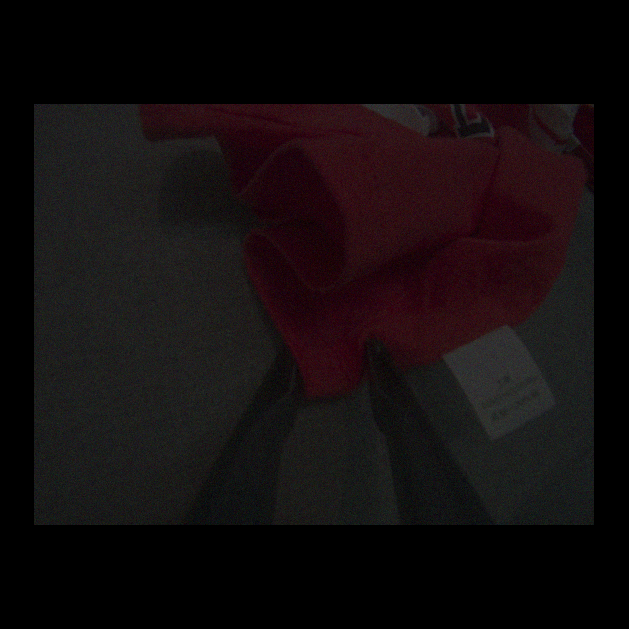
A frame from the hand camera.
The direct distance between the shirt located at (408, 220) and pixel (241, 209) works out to 3 inches.
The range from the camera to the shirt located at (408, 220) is 4 inches.
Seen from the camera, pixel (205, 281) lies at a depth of 4 inches.
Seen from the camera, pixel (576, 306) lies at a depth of 7 inches.
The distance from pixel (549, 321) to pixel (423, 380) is 4 inches.
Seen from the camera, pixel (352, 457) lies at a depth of 4 inches.
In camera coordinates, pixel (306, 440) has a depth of 4 inches.
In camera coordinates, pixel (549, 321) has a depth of 6 inches.
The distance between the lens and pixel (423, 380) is 4 inches.
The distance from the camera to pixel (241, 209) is 5 inches.
